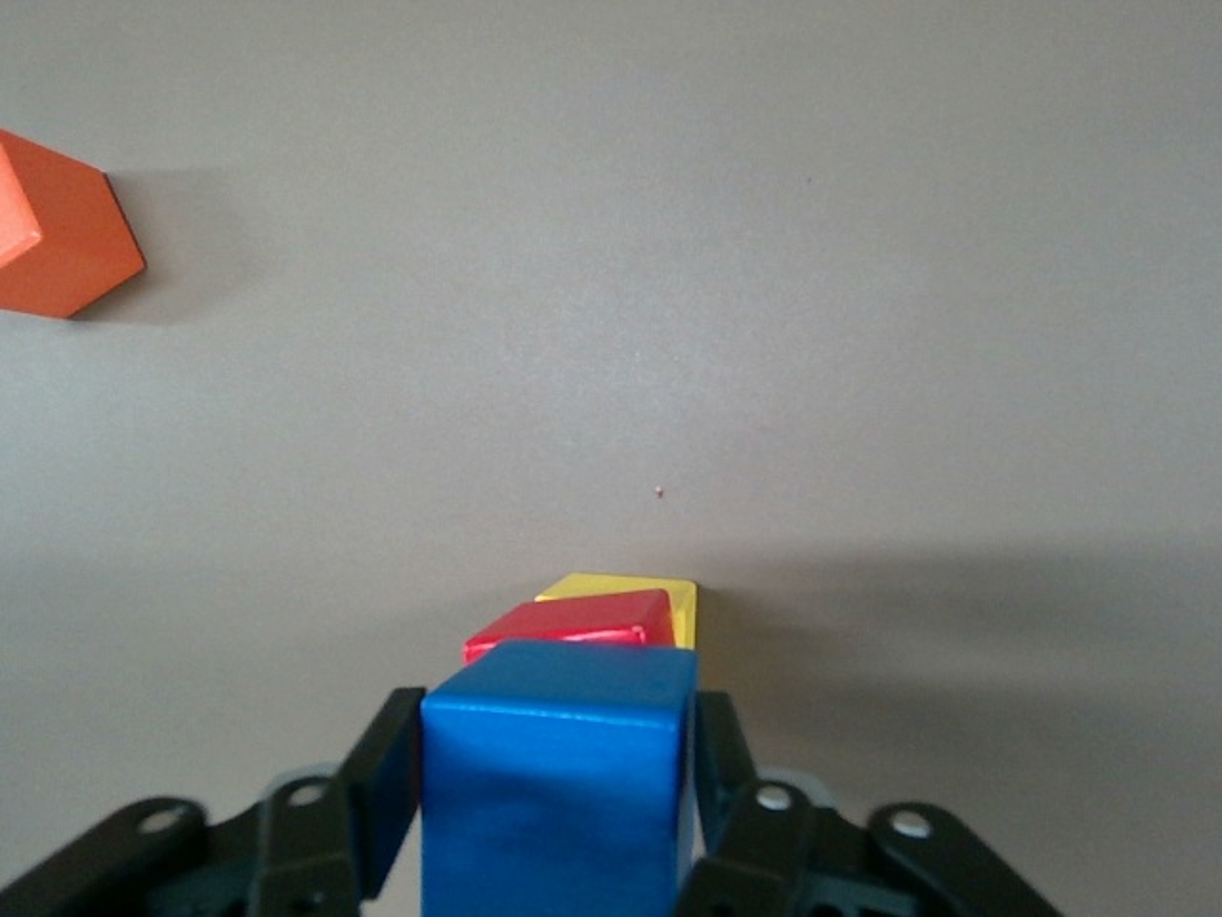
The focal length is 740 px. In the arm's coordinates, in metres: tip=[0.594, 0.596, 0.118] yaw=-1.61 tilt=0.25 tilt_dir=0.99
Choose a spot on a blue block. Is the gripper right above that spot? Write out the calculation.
Blue block: at (558, 807)
Spot straight below the gripper: (567, 730)
Offset right in the picture ≈ 0.007 m
Offset up in the picture ≈ -0.003 m
Picture right, in the arm's axes = (cos(yaw), sin(yaw)) = (cos(-1.61), sin(-1.61)) = (-0.039, -0.999)
Picture up, in the arm's axes = (-sin(yaw), cos(yaw)) = (0.999, -0.039)
Move = offset right × picture right + offset up × picture up = 0.007 × (-0.039, -0.999) + (-0.003) × (0.999, -0.039) = (-0.003, -0.007) m
New position = tip + move = (0.594, 0.596) + (-0.003, -0.007) = (0.591, 0.589) m
Distance to move = √((-0.003)² + (-0.007)²) = 0.008 m
Lined up (within 0.02 m)? 0.008 < 0.02, so yes
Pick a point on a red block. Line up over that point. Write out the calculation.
Red block: at (625, 616)
Spot straight below the gripper: (567, 730)
Offset right in the picture ≈ 0.008 m
Offset up in the picture ≈ 0.021 m
Picture right, in the arm's axes = (cos(yaw), sin(yaw)) = (cos(-1.61), sin(-1.61)) = (-0.039, -0.999)
Picture up, in the arm's axes = (-sin(yaw), cos(yaw)) = (0.999, -0.039)
Move = offset right × picture right + offset up × picture up = 0.008 × (-0.039, -0.999) + 0.021 × (0.999, -0.039) = (0.021, -0.009) m
New position = tip + move = (0.594, 0.596) + (0.021, -0.009) = (0.615, 0.587) m
Distance to move = √(0.021² + (-0.009)²) = 0.023 m
Already lined up (within 0.02 m)? 0.023 ≥ 0.02, so no
